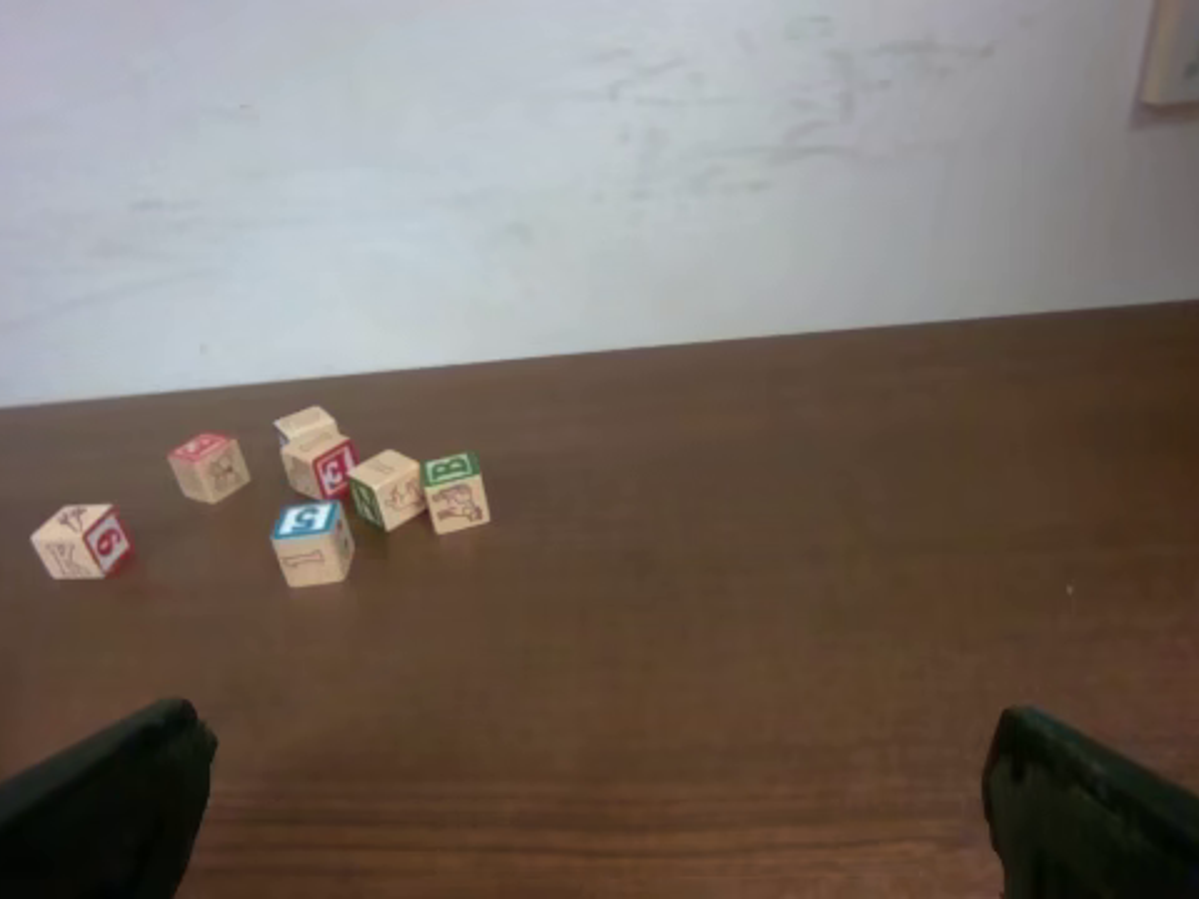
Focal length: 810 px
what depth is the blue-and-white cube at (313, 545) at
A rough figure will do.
16 inches
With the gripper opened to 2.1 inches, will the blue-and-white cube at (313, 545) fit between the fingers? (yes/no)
yes
